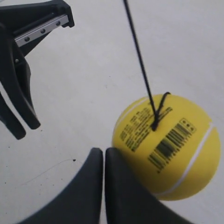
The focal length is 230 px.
quick check: the ball at (170,149) or the spot at pixel (28,10) closer to cam? Answer: ball at (170,149)
Depth reading at the spot at pixel (47,22), in centimeters? Answer: 18.6
Which would the camera see as farther away: the spot at pixel (153,173) or the spot at pixel (97,40)? Answer: spot at pixel (97,40)
